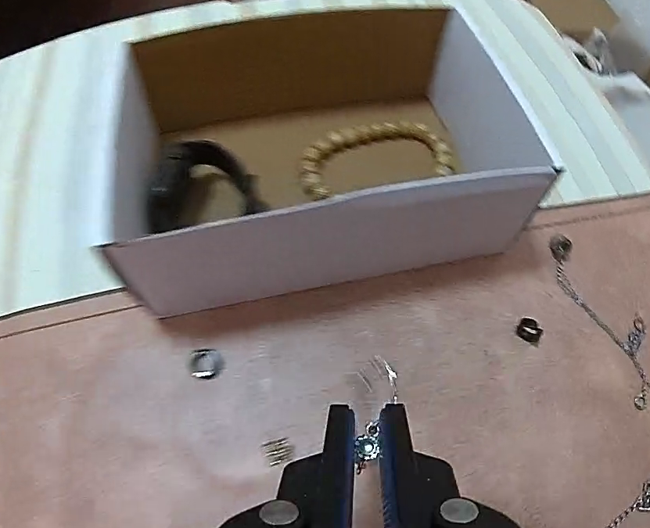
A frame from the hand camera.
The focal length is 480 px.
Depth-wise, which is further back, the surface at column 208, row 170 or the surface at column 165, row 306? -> Checking the surface at column 208, row 170 against the surface at column 165, row 306, the farther from the camera turns out to be the surface at column 208, row 170.
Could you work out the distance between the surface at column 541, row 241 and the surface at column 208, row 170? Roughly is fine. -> Between the surface at column 541, row 241 and the surface at column 208, row 170, the distance is 186 millimeters.
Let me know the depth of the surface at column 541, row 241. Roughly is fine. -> The surface at column 541, row 241 lies at roughly 244 millimeters from the camera.
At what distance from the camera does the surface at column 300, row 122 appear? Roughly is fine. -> The camera sees the surface at column 300, row 122 at a depth of 271 millimeters.
